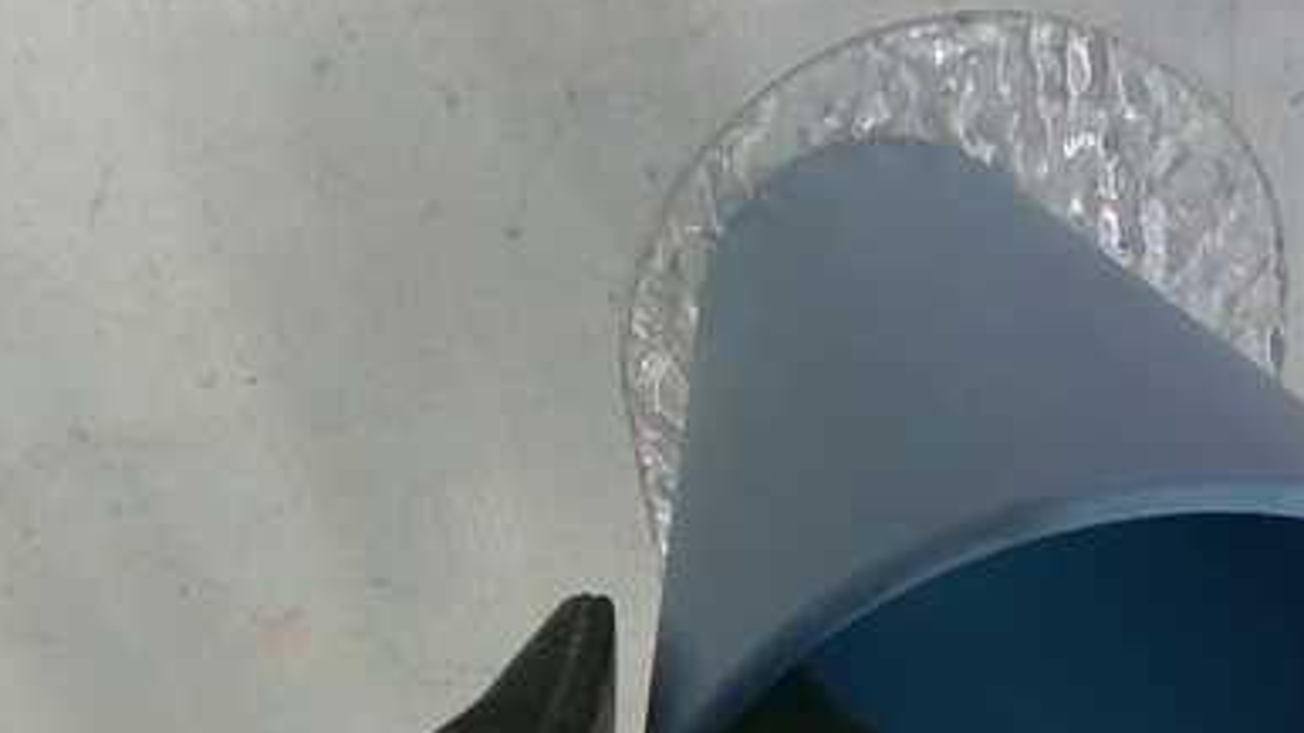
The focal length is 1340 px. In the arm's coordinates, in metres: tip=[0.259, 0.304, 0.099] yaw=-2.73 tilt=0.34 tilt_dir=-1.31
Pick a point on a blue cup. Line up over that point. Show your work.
Blue cup: pixel (984, 494)
Where the gripper would land: (656, 632)
Error right in the picture ≈ 0.023 m
Error up in the picture ≈ 0.038 m
Picture right, in the arm's axes = (cos(yaw), sin(yaw)) = (cos(-2.73), sin(-2.73)) = (-0.916, -0.400)
Picture up, in the arm's axes = (-sin(yaw), cos(yaw)) = (0.400, -0.916)
Move = error right × picture right + error up × picture up = 0.023 × (-0.916, -0.400) + 0.038 × (0.400, -0.916) = (-0.006, -0.044) m
Goal = tip + move = (0.259, 0.304) + (-0.006, -0.044) = (0.253, 0.260) m
Length of the move = √((-0.006)² + (-0.044)²) = 0.044 m
Lined up before the move (within 0.02 m)? 0.044 ≥ 0.02, so no
